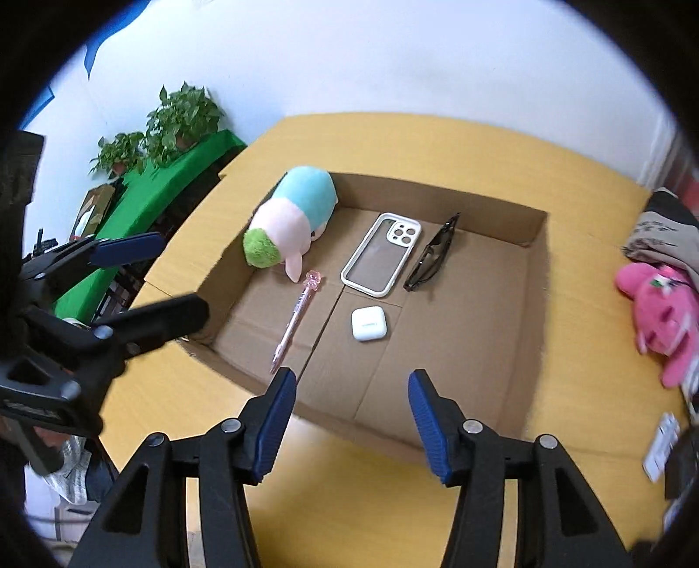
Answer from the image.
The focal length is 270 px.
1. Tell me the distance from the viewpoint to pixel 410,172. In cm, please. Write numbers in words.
Fifty-one centimetres.
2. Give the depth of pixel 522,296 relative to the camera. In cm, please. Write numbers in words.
Thirty-three centimetres.
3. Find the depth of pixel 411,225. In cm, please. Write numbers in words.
Forty-two centimetres.
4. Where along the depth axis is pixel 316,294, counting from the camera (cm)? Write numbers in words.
Forty centimetres.
